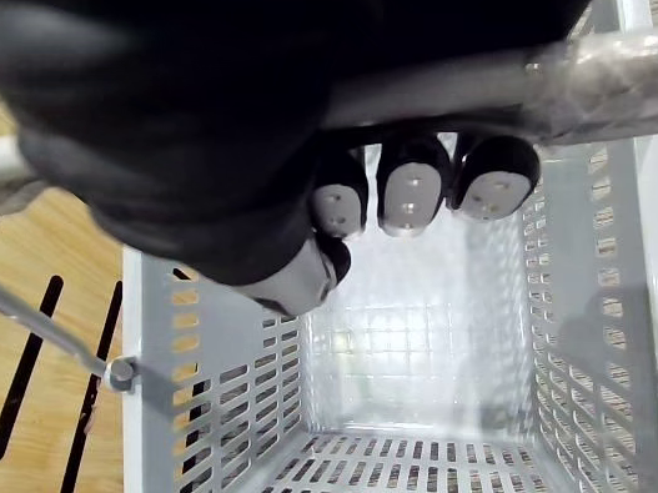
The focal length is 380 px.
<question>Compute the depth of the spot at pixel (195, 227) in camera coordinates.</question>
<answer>about 64 mm</answer>
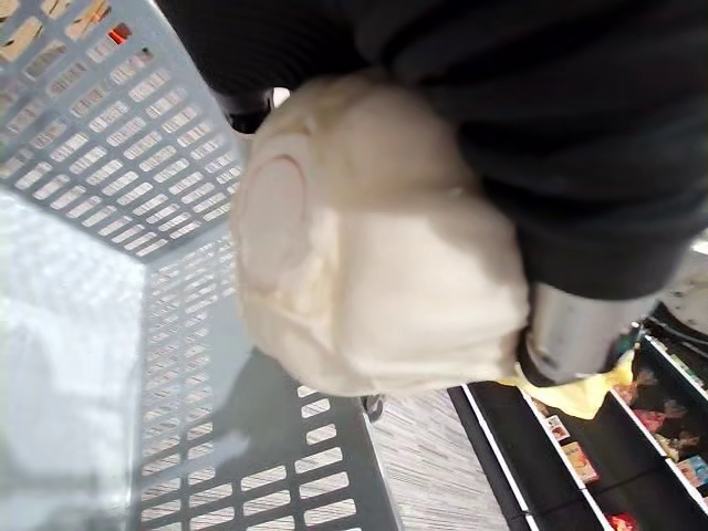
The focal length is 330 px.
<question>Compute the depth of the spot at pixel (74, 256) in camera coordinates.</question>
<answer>about 266 mm</answer>
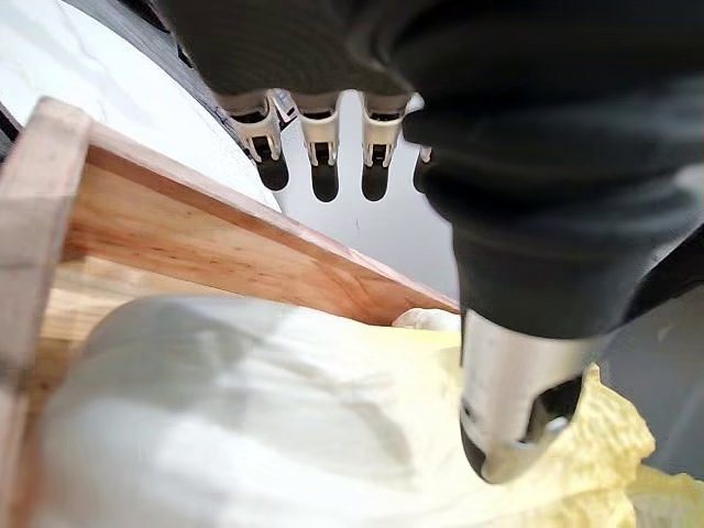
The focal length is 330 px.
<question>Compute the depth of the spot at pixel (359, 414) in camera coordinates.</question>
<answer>about 134 mm</answer>
